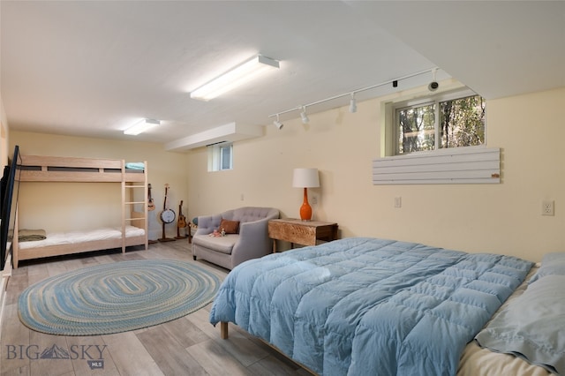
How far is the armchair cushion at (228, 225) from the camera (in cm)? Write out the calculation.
Opposite edges: (218, 226), (239, 226)
Real span ≈ 35.6 cm
Span in the image = 239 - 218 = 21 px
Focal length ≈ 290 px
Distance from the camera = focal length · real span / span in the image = 290 · 35.6 / 21 = 491.6 cm
